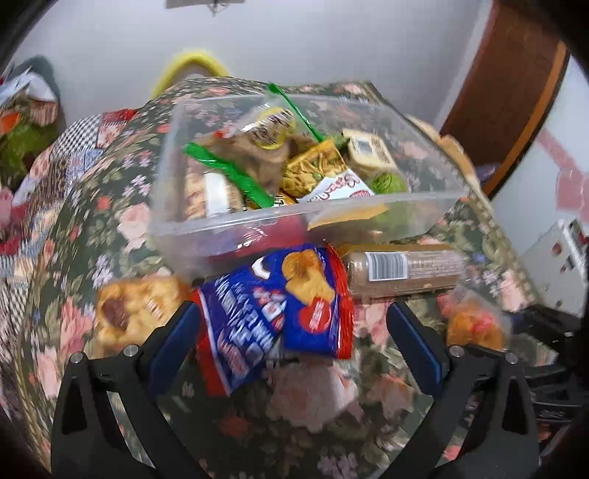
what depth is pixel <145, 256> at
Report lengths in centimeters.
16.6cm
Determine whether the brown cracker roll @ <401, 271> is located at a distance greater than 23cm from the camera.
no
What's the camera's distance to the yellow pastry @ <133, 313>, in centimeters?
11.2cm
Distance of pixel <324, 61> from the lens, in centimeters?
107.0cm
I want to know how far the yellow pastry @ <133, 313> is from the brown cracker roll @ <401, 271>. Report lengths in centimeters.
18.1cm
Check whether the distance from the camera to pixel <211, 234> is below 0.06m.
no
